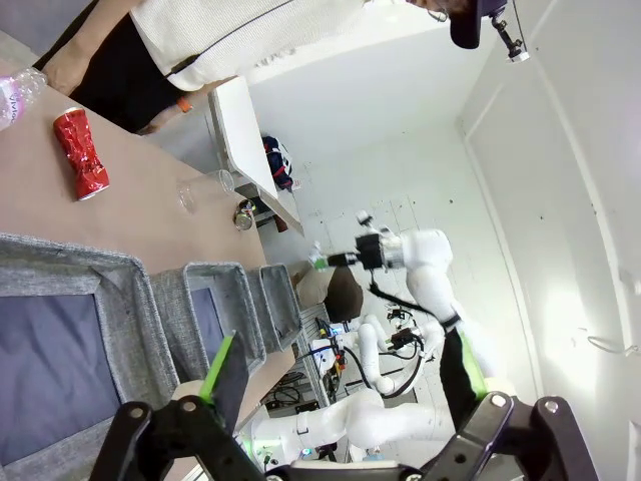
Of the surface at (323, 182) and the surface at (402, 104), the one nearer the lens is the surface at (402, 104).
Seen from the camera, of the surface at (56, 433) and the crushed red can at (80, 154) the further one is the crushed red can at (80, 154).
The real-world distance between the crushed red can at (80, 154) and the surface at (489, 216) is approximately 3.7 meters.
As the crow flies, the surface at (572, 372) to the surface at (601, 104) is 2.2 meters.
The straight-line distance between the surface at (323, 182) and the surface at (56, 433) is 3.6 meters.
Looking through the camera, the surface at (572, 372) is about 2.4 meters away.
